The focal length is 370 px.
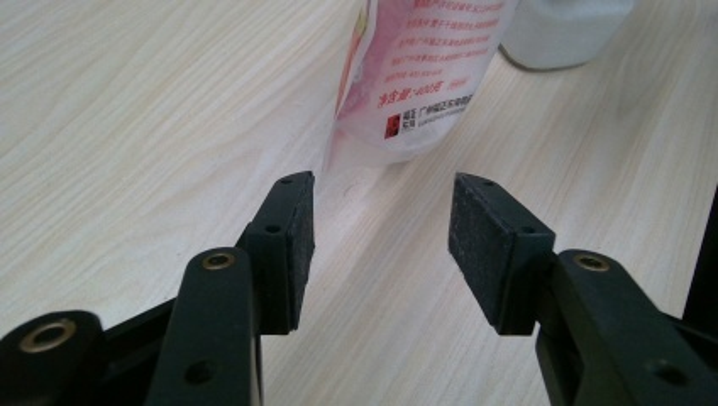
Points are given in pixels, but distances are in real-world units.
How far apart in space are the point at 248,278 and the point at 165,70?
0.228 m

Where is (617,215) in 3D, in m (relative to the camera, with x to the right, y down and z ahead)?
(0.148, 0.007, 0.210)

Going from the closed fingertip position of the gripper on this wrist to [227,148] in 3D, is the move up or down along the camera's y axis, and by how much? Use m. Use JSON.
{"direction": "up", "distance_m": 0.040}

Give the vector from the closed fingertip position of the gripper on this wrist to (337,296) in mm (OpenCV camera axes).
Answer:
(-20, 39, 69)

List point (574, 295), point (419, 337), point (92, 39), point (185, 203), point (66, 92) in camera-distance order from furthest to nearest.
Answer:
point (92, 39)
point (66, 92)
point (185, 203)
point (419, 337)
point (574, 295)

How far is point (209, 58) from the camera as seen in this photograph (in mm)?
248

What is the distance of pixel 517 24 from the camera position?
236 mm

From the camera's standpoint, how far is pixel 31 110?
0.729 feet

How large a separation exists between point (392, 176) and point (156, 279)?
13.5 centimetres

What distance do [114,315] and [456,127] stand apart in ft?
0.697

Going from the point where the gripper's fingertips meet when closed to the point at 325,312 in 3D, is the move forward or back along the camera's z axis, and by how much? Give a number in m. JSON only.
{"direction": "forward", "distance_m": 0.065}

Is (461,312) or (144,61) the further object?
(144,61)

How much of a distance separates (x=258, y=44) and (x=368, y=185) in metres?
0.134

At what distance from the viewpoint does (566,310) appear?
0.070m

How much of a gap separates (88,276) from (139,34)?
173 mm

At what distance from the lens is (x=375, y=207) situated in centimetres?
20.5

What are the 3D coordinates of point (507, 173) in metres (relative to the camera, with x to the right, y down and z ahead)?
(0.088, -0.018, 0.219)

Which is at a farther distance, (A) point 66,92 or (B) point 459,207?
(A) point 66,92

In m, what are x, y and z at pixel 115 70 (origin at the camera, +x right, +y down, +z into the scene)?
(-0.160, -0.088, 0.240)

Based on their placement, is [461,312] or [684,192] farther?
[684,192]

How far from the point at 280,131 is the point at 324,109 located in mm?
32

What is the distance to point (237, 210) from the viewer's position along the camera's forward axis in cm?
20.0

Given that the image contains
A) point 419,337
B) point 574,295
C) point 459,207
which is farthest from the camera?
point 419,337

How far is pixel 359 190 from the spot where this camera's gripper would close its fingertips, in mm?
98

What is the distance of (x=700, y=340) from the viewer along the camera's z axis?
64 millimetres

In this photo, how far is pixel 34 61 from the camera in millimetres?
239

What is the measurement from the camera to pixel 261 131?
0.224 metres
